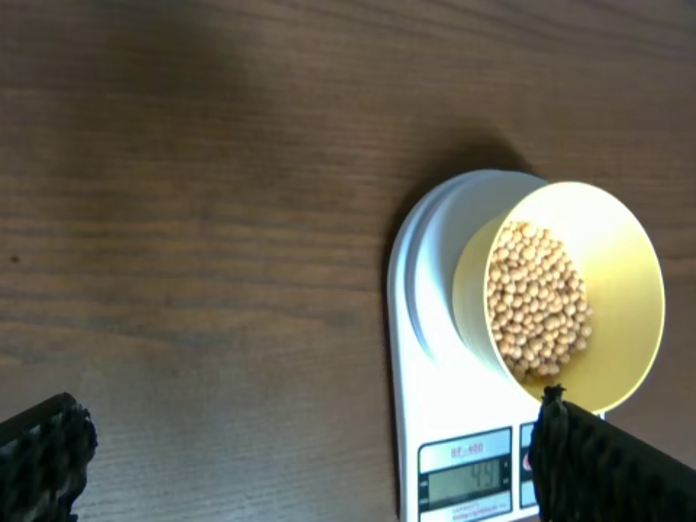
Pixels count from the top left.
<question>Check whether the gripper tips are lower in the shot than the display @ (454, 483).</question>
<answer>no</answer>
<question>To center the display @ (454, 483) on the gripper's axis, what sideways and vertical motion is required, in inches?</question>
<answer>right by 3.3 in, then down by 6.7 in</answer>
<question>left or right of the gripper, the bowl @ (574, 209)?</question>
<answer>right</answer>
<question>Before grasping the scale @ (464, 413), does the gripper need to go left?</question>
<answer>no</answer>
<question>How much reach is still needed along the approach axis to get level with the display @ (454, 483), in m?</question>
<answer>approximately 0.122 m</answer>
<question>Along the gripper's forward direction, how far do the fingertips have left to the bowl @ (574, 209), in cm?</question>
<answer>approximately 17.6 cm</answer>
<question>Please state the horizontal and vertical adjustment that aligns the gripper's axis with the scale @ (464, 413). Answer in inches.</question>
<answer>right by 3.5 in, then down by 5.3 in</answer>
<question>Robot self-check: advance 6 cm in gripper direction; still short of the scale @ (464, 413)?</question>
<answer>yes</answer>
